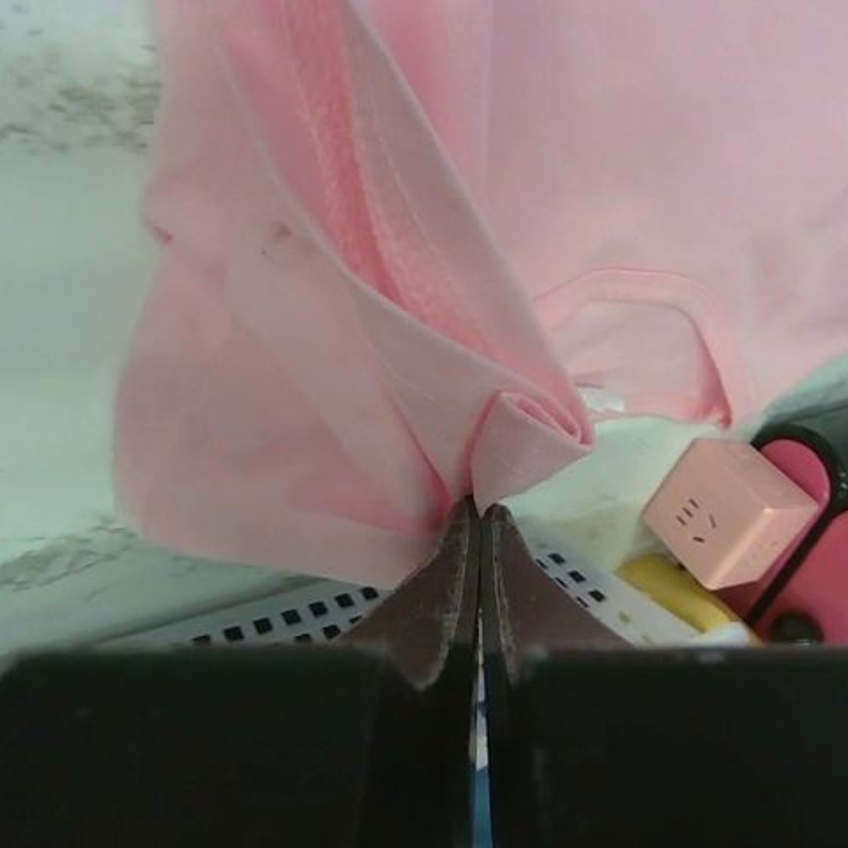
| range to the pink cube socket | 0.363 m. |
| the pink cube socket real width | 0.078 m. |
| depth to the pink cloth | 0.163 m. |
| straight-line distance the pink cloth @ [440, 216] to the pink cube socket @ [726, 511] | 0.260 m. |
